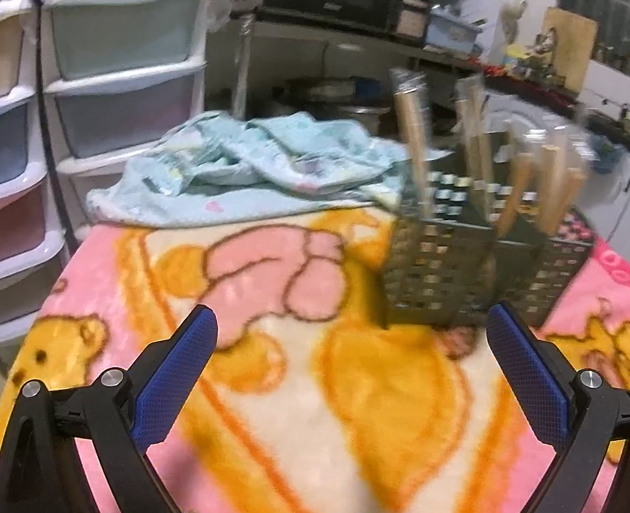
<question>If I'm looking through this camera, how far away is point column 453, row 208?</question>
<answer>27.9 centimeters.</answer>
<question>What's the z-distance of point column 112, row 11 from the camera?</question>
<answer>36.7 centimeters.</answer>
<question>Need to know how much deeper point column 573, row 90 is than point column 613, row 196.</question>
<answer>29.5 centimeters.</answer>
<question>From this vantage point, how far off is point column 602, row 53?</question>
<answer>103.3 centimeters.</answer>
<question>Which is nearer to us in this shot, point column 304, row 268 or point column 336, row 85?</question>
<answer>Point column 304, row 268.</answer>
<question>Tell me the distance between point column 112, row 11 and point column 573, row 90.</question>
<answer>203.6 centimeters.</answer>
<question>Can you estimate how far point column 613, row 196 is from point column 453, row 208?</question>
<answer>129.1 centimeters.</answer>
